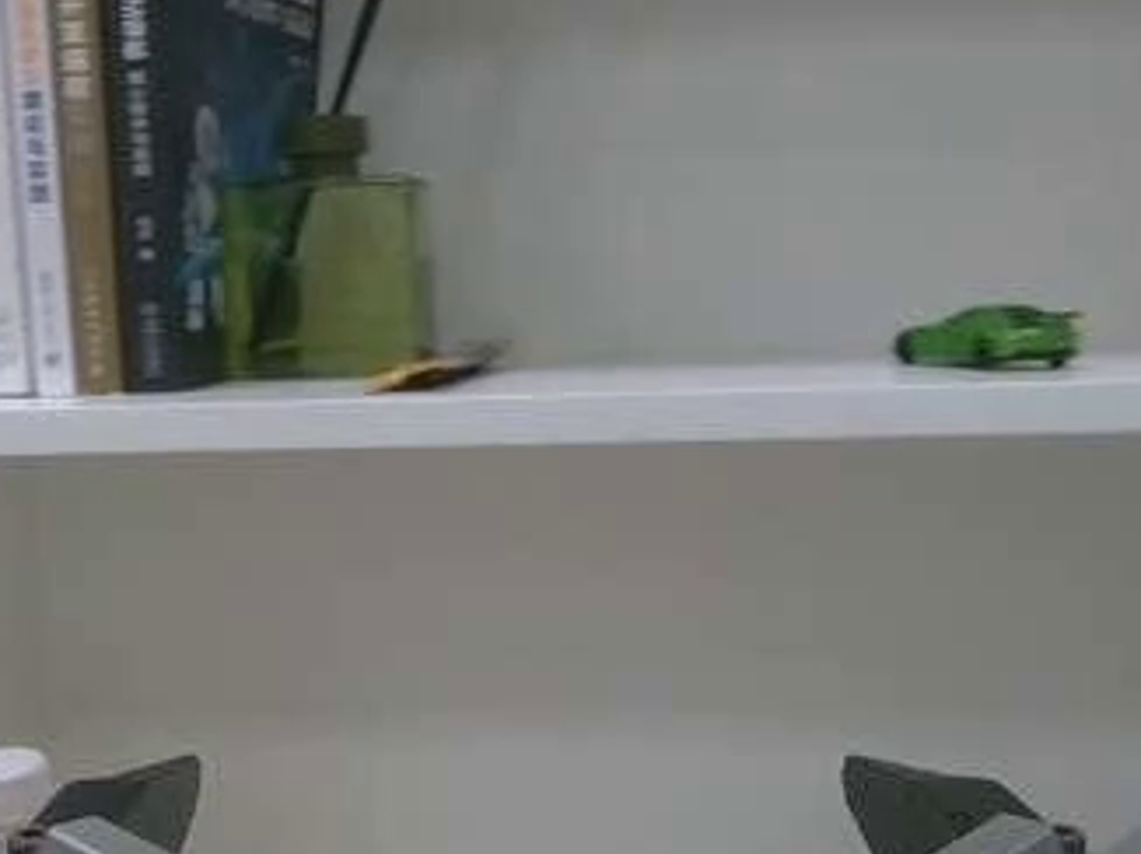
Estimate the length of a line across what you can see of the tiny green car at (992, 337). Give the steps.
Physical size ≈ 7.4 cm
Endpoints: (897, 337), (1079, 337)
Apparent size = 1079 − 897 = 182 px
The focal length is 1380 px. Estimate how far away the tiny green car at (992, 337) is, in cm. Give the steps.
Depth = focal length × physical size ÷ apparent size = 1380 × 7.4 ÷ 182 = 56.1 cm
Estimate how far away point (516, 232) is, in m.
0.718
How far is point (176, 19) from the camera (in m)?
0.560
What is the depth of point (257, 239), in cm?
61.7
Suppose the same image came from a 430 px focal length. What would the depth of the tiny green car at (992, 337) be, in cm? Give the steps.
Depth = focal length × physical size ÷ apparent size = 430 × 7.4 ÷ 182 = 17.5 cm
